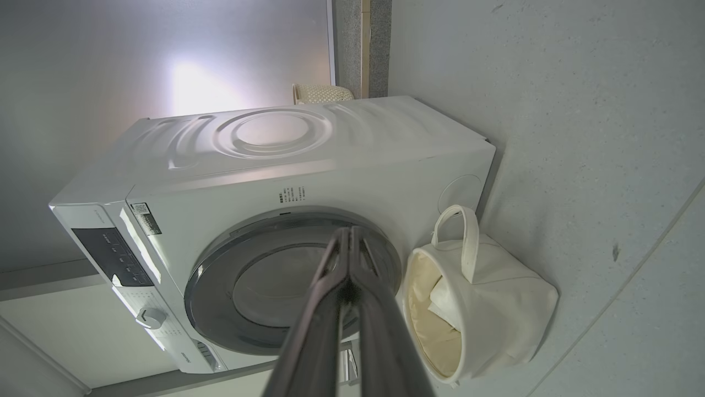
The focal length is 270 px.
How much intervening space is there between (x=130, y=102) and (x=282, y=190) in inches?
43.53

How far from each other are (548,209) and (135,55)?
1.47 metres

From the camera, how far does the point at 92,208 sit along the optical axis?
1.350 feet

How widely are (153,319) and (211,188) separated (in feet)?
1.15

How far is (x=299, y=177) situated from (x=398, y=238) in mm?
279

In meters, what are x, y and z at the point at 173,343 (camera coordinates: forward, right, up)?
(0.635, -0.422, -0.345)

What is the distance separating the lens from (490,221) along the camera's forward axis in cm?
64.9

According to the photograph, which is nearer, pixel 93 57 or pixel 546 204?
pixel 546 204

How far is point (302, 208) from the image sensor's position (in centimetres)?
50.6

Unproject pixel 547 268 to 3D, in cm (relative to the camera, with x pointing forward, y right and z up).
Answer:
(51.0, 37.9, -13.3)

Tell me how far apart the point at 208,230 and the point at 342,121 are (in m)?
0.41

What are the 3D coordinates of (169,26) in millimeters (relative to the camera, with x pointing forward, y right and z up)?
(1045, -715, 684)

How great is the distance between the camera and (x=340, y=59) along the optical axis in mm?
1263

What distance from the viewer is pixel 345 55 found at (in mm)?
1201

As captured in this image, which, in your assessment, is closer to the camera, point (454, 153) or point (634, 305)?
point (634, 305)

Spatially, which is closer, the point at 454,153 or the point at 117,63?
the point at 454,153

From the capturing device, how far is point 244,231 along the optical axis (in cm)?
48.0

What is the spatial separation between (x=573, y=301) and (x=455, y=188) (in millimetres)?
290

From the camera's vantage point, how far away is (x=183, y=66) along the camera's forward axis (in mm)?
1126

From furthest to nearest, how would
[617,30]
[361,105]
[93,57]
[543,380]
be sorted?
1. [93,57]
2. [361,105]
3. [543,380]
4. [617,30]

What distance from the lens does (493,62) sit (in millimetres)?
579

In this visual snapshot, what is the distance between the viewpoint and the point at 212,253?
0.48 m

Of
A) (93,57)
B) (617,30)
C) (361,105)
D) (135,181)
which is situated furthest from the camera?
(93,57)
